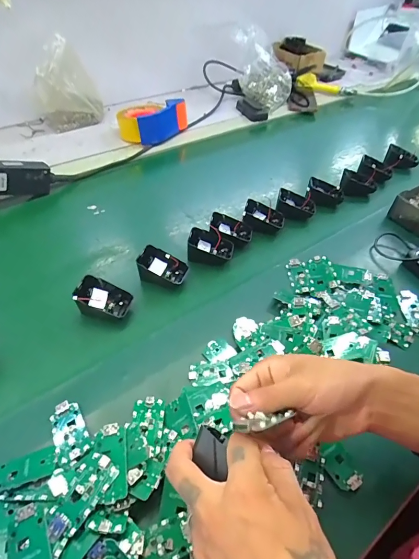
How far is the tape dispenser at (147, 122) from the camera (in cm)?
80.7
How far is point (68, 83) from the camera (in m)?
0.738
